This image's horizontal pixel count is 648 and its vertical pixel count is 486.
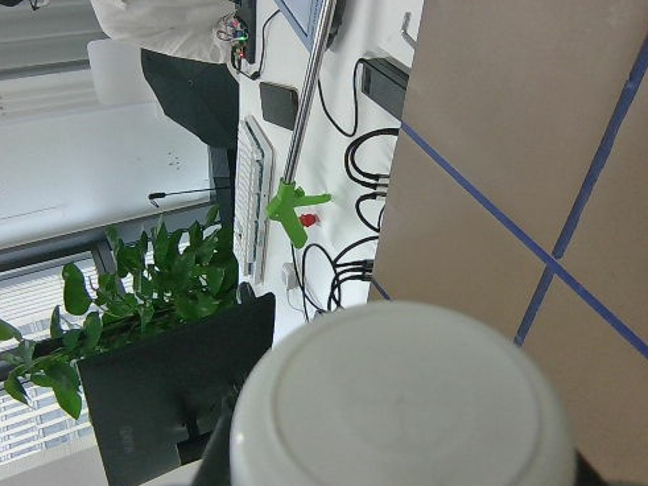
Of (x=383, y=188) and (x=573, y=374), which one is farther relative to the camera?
(x=383, y=188)

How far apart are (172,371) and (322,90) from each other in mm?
514

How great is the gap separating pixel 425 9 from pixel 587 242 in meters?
0.268

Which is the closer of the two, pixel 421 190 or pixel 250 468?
pixel 250 468

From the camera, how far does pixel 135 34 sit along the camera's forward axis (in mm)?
1489

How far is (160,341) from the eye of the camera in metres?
0.947

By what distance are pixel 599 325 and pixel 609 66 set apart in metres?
0.203

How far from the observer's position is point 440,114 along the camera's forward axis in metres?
0.604

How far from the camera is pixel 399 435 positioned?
0.356ft

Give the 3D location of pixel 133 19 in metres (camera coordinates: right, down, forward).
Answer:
(-0.445, -0.525, 1.430)

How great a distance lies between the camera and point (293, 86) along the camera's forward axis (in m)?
1.071

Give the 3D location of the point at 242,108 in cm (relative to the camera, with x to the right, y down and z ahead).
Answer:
(-18.0, -29.5, 134.6)

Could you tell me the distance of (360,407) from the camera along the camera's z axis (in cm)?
11.3

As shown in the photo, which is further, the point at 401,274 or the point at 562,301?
the point at 401,274

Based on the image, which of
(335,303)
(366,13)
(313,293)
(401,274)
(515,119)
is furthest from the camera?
(313,293)

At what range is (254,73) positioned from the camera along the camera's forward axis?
122.4cm

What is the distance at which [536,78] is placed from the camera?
0.480 metres

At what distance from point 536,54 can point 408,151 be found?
21.5cm

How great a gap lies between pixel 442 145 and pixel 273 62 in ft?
1.980

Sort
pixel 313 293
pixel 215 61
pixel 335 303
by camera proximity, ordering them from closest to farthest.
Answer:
pixel 335 303 < pixel 313 293 < pixel 215 61

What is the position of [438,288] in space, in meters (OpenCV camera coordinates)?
(0.129, 0.051, 0.687)

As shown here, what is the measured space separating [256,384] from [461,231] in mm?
527

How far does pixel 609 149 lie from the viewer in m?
0.439
